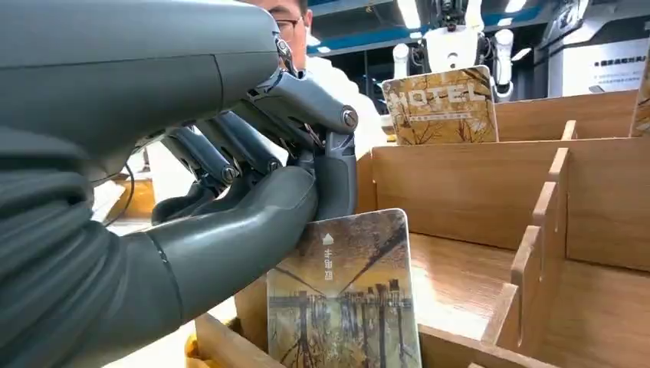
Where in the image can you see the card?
(344, 295)

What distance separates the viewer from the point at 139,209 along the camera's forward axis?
0.488 m

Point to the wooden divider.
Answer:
(537, 260)

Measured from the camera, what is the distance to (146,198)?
48.7 centimetres
